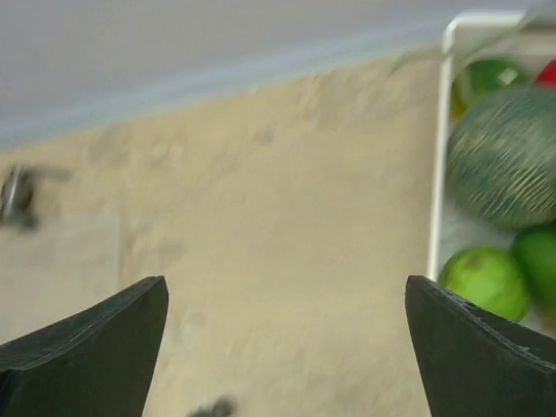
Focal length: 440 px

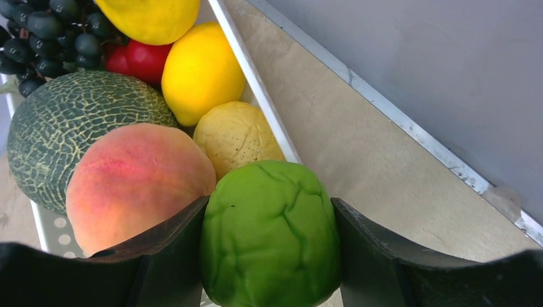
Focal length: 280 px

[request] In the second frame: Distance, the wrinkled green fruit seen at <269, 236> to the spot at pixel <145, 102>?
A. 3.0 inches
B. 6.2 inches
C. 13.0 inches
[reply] B
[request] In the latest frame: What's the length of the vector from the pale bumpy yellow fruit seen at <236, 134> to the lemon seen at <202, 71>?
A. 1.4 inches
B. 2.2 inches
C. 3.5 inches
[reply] B
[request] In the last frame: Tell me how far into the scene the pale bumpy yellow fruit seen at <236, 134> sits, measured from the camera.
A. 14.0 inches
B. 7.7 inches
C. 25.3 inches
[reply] B
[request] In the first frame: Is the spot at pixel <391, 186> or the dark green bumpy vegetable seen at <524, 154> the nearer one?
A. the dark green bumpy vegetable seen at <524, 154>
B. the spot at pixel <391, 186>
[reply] A
